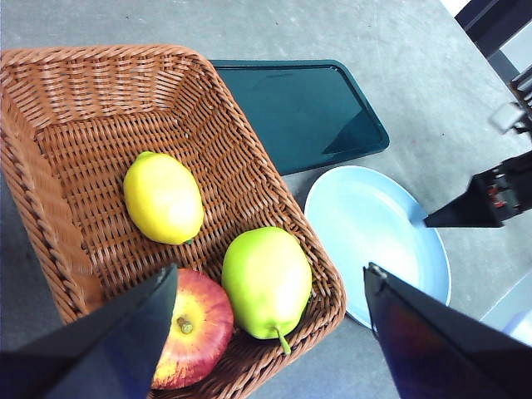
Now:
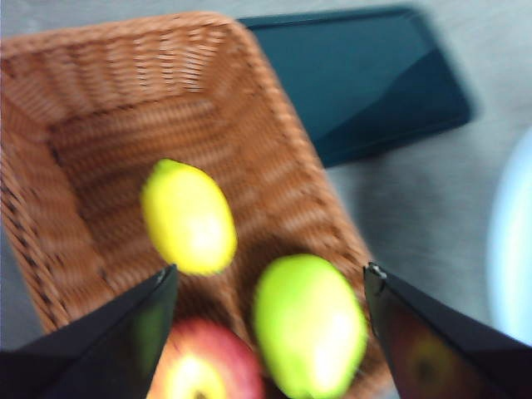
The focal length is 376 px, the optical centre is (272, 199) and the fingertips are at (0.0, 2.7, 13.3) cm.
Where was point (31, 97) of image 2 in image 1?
[26, 101]
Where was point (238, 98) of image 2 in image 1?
[199, 114]
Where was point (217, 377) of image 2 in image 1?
[196, 306]
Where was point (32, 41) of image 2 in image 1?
[36, 54]
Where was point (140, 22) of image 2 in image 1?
[125, 48]
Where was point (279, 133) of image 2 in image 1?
[235, 137]
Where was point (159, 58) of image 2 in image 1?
[136, 78]
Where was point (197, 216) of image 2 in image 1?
[175, 190]
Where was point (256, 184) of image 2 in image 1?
[215, 181]
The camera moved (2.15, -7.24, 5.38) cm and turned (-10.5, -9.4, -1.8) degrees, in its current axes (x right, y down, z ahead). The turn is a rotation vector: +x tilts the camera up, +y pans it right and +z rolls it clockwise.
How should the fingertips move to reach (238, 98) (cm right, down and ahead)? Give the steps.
In image 1: (199, 114)
Lens distortion: small
With the camera's turn undone = (199, 114) rotated by (10.5, 9.4, 1.8) degrees = (263, 38)
Disparity in y = 38 - 98 = -60 px
Pixels from centre = 38 - 199 = -161 px
Depth = (focal length * move down - pixels from centre * move ahead) / disparity = (376 * (-7.24) - (-161) * 5.38) / (-60) = (-2722.24 - (-866.18)) / (-60) = -1856.06 / (-60) = 30.9 cm
Right of the camera = (x - centre x) * depth / focal length = (238 - 272) * 30.9 / 376 = -2.8 cm
Down from the camera = (y - centre y) * depth / focal length = (98 - 199) * 30.9 / 376 = -8.3 cm
From the fingertips = (right, down, depth) - fingertips = (-2.8, -8.3, 30.9) - (0.0, 2.7, 13.3) = (-2.8, -11.0, 17.6) cm
Between the fingers? no
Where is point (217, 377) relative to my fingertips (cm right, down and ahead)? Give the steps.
In image 1: (196, 306)
Lens distortion: small
With the camera's turn undone = (196, 306) rotated by (10.5, 9.4, 1.8) degrees = (258, 232)
Disparity in y = 232 - 377 = -145 px
Pixels from centre = 232 - 199 = 33 px
Depth = (focal length * move down - pixels from centre * move ahead) / disparity = (376 * (-7.24) - 33 * 5.38) / (-145) = (-2722.24 - 177.54) / (-145) = -2899.78 / (-145) = 20.0 cm
Right of the camera = (x - centre x) * depth / focal length = (217 - 272) * 20.0 / 376 = -2.9 cm
Down from the camera = (y - centre y) * depth / focal length = (377 - 199) * 20.0 / 376 = 9.5 cm
From the fingertips = (right, down, depth) - fingertips = (-2.9, 9.5, 20.0) - (0.0, 2.7, 13.3) = (-2.9, 6.8, 6.7) cm
Between the fingers? no
